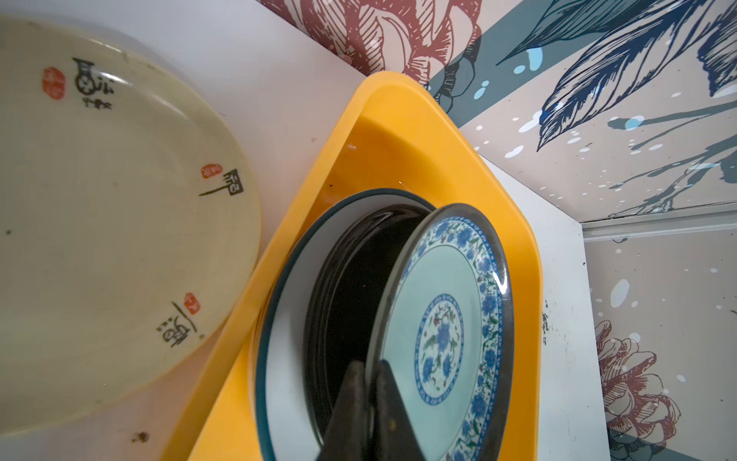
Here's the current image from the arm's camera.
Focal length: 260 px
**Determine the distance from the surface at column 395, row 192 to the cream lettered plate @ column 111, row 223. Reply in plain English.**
I get 5.8 in.

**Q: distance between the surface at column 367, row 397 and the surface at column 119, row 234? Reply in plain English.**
Just about 5.3 in.

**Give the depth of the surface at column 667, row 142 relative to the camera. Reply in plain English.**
It's roughly 14.2 in from the lens.

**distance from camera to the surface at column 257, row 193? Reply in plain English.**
Depth: 6.1 in.

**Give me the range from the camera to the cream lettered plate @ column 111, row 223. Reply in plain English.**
Somewhere near 4.9 in.

